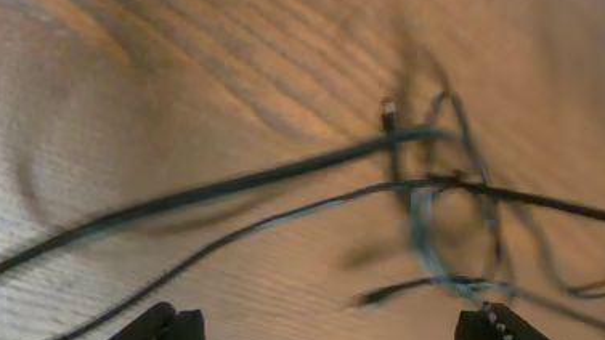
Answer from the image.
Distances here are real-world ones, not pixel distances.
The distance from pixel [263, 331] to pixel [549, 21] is 0.29 metres.
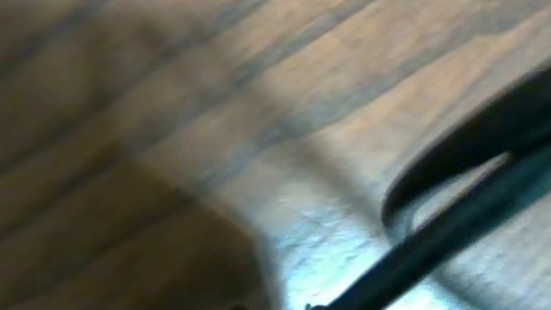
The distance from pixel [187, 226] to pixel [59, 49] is 0.04 metres.
